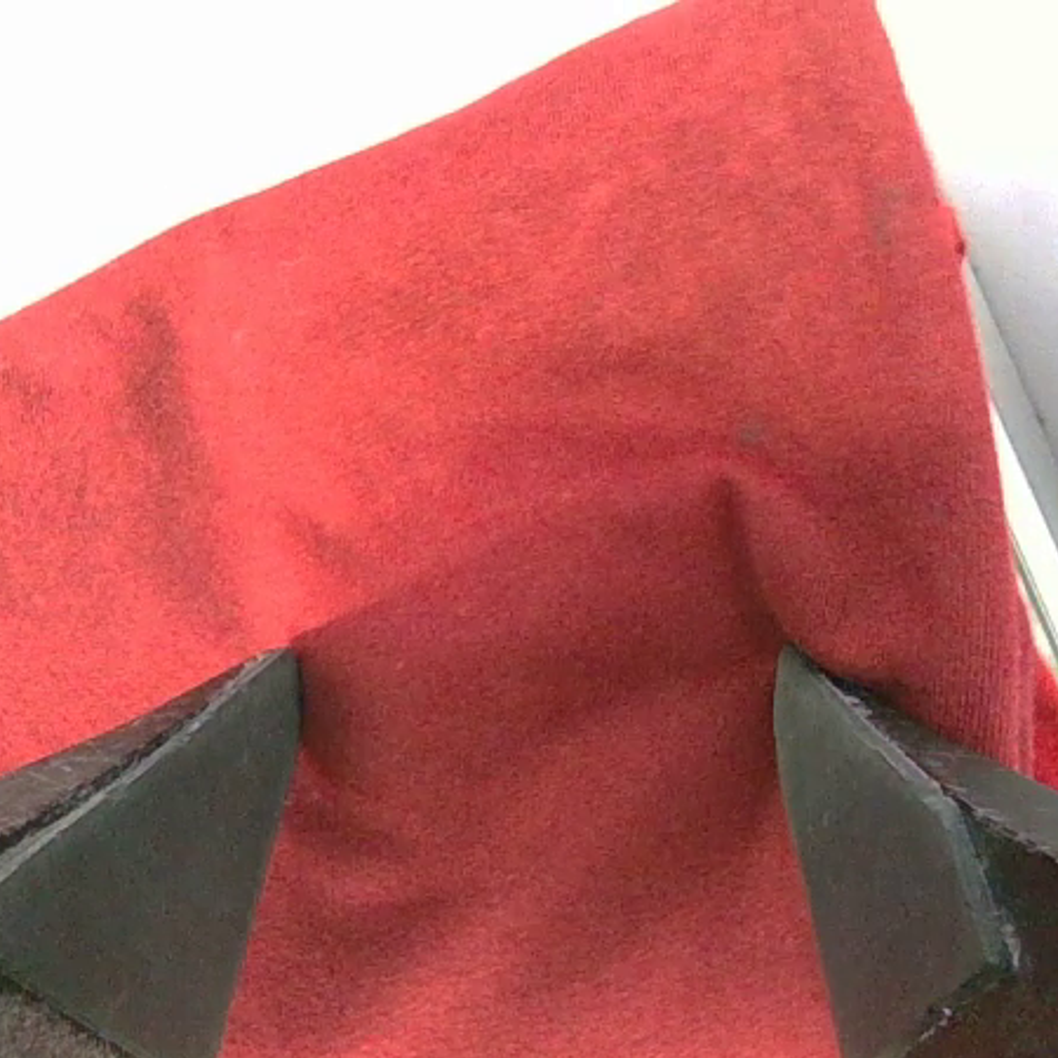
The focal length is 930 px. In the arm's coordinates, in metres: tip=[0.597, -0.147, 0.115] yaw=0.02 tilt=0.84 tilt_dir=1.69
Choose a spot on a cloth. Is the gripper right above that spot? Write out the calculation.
Cloth: pixel (577, 398)
Spot straight below the gripper: (533, 674)
Offset right in the image ≈ 0.008 m
Offset up in the image ≈ 0.043 m
Image right, in the arm's axes = (cos(yaw), sin(yaw)) = (cos(0.02), sin(0.02)) = (1.000, 0.020)
Image up, in the arm's axes = (-sin(yaw), cos(yaw)) = (-0.020, 1.000)
Move = offset right × image right + offset up × image up = 0.008 × (1.000, 0.020) + 0.043 × (-0.020, 1.000) = (0.007, 0.043) m
New position = tip + move = (0.597, -0.147) + (0.007, 0.043) = (0.604, -0.104) m
Length of the move = √(0.007² + 0.043²) = 0.044 m
Lined up (within 0.02 m)? 0.044 ≥ 0.02, so no
